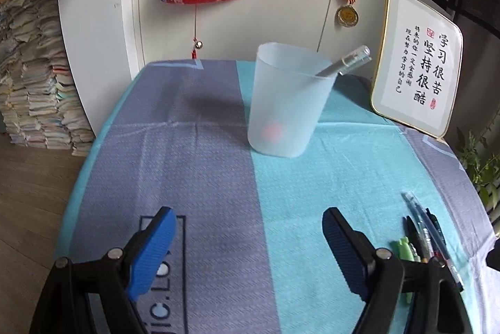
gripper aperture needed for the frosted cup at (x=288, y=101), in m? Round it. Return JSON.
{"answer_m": 0.06}
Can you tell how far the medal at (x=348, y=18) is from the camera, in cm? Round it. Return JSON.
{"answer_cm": 47}
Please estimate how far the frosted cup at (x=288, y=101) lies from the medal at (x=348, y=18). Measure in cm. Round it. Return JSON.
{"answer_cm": 52}
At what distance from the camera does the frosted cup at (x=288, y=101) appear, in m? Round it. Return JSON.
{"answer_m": 0.17}
